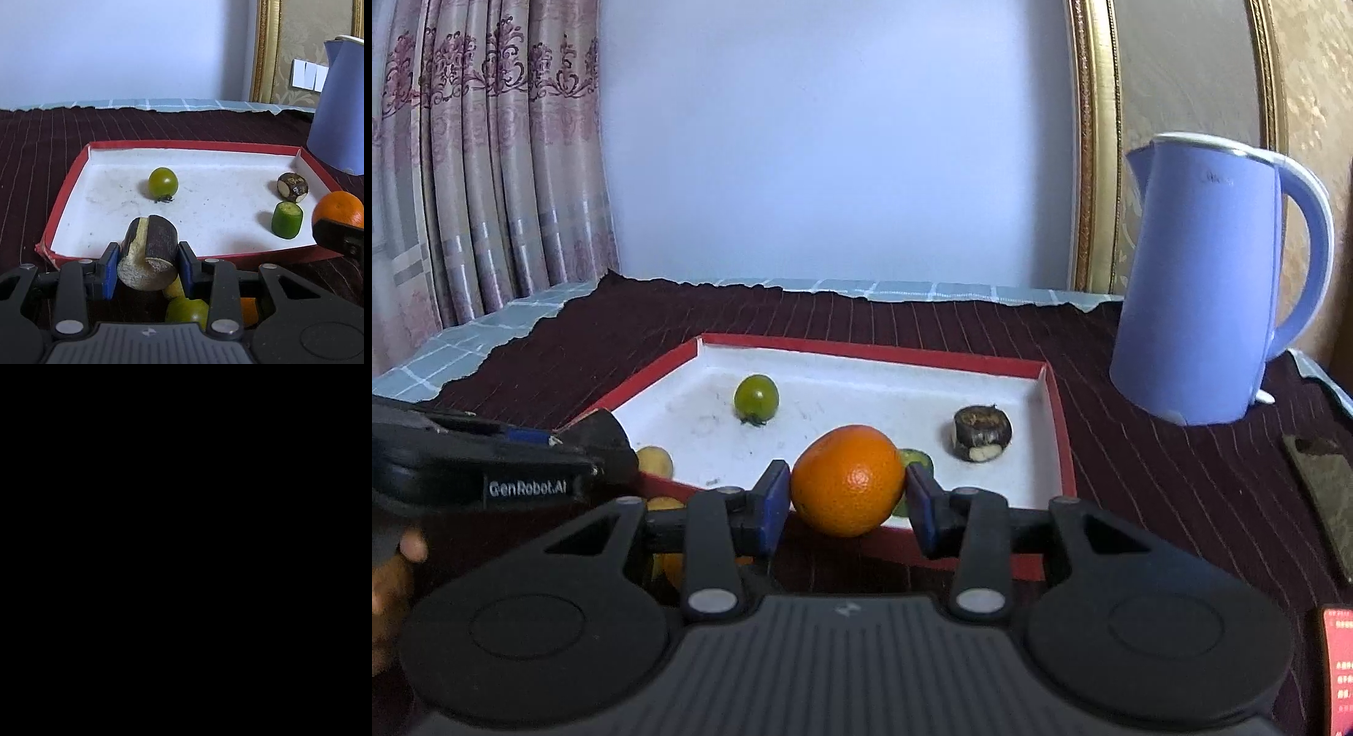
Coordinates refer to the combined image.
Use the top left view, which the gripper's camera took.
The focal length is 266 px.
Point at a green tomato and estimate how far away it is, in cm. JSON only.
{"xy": [163, 182], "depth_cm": 28.5}
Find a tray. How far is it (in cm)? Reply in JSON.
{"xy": [65, 205], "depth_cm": 25.8}
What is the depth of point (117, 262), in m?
0.128
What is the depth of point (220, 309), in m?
0.068
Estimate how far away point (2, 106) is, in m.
0.907
